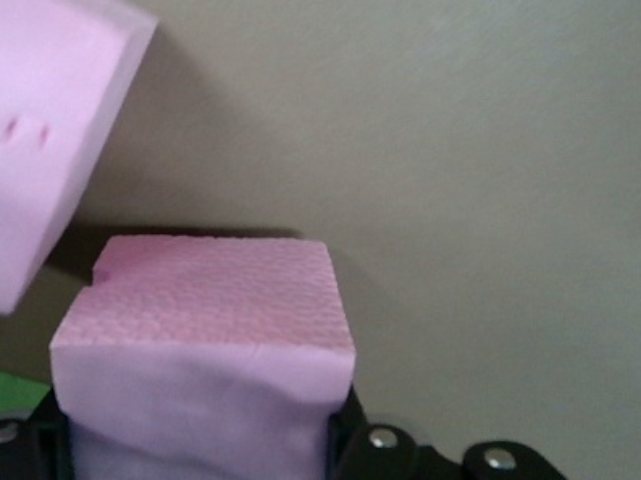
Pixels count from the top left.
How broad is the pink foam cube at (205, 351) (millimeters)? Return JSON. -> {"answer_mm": 58}
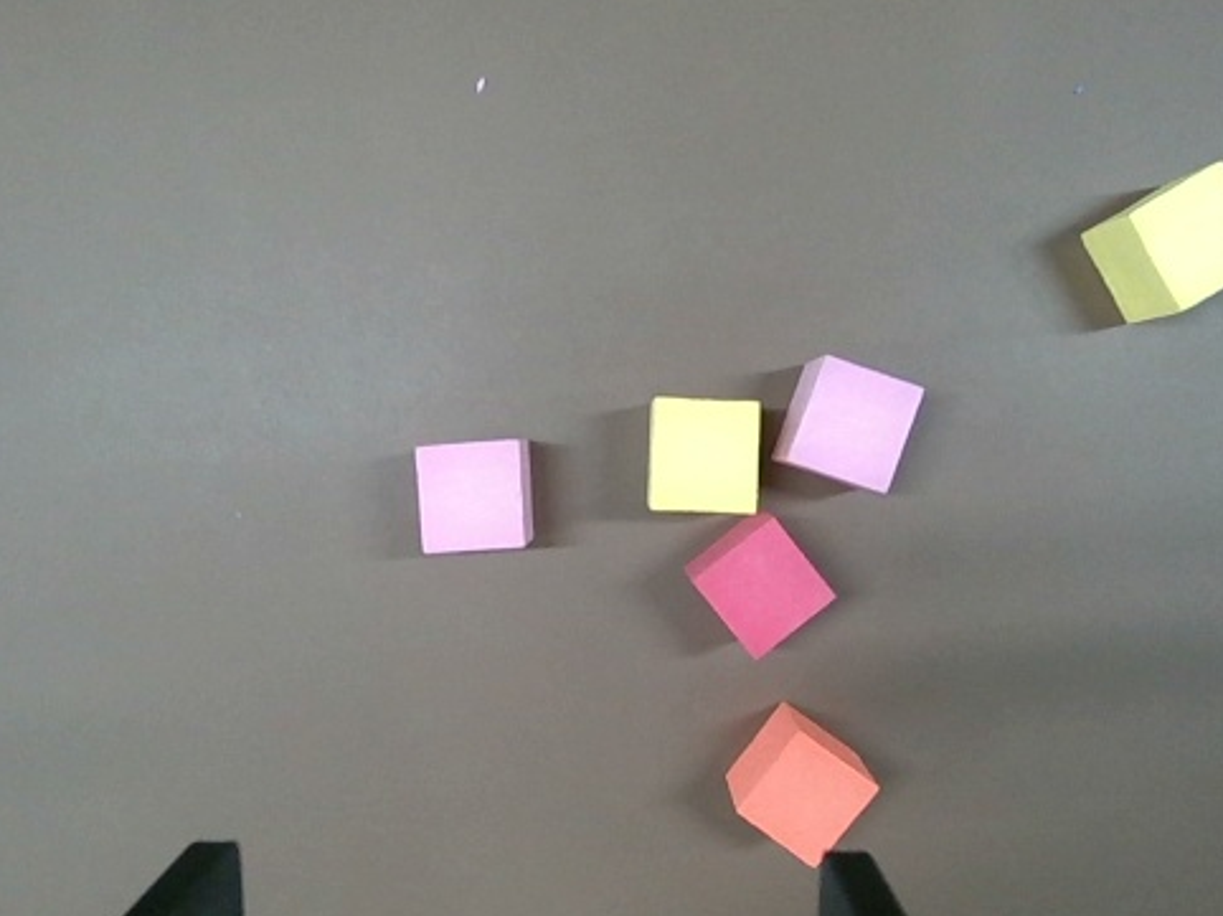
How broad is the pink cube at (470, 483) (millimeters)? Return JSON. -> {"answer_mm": 62}
